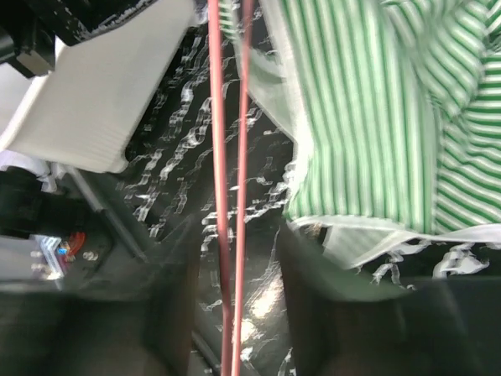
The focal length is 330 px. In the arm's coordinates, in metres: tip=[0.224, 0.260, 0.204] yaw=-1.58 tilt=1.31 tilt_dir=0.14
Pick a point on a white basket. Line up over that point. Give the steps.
White basket: at (75, 117)
Spot straight below the gripper: (344, 271)
Gap right in the picture ≈ -0.271 m
Gap up in the picture ≈ 0.191 m
Picture right, in the arm's axes = (cos(yaw), sin(yaw)) = (cos(-1.58), sin(-1.58)) = (-0.009, -1.000)
Picture up, in the arm's axes = (-sin(yaw), cos(yaw)) = (1.000, -0.009)
Move = gap right * picture right + gap up * picture up = -0.271 * (-0.009, -1.000) + 0.191 * (1.000, -0.009) = (0.193, 0.269) m
Goal = tip + move = (0.224, 0.260) + (0.193, 0.269) = (0.417, 0.529) m
Distance to move = sqrt(0.193^2 + 0.269^2) = 0.331 m
Lined up before the move (within 0.02 m)? 0.331 >= 0.02, so no
